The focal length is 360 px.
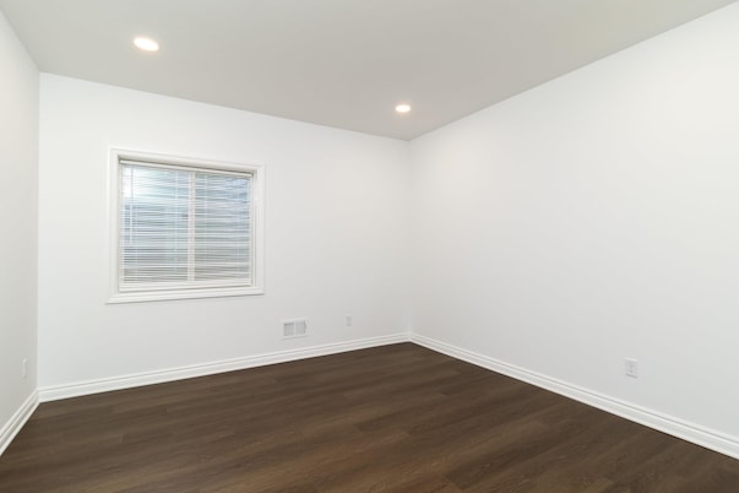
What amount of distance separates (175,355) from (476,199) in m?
3.40

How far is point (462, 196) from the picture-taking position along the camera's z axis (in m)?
4.05

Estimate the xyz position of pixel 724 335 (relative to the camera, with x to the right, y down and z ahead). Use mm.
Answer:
(2176, 543, 2181)

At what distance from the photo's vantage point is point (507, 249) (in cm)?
352

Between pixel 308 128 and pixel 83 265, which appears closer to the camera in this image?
pixel 83 265

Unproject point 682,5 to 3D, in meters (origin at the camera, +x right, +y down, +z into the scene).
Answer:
(1.89, -1.46, 2.15)

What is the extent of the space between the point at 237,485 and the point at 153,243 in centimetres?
246

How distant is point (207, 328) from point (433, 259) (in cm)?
264

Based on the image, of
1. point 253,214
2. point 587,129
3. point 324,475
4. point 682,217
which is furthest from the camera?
point 253,214

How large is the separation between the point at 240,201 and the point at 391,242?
1915 mm

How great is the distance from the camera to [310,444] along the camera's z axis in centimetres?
230

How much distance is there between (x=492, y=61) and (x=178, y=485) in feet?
11.4

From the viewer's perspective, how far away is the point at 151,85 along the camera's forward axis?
10.5 feet

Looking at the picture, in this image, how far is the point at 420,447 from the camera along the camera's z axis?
2.25m

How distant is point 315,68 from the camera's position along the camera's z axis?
289 centimetres

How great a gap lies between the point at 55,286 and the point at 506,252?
3987 millimetres

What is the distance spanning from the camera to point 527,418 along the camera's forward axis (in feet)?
8.56

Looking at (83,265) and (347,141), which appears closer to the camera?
(83,265)

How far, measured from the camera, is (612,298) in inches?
107

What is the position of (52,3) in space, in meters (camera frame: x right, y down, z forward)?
(-1.87, -1.44, 2.13)

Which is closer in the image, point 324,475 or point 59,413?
point 324,475

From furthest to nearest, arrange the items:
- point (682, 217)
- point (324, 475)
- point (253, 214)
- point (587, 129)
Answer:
1. point (253, 214)
2. point (587, 129)
3. point (682, 217)
4. point (324, 475)

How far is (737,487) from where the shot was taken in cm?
184
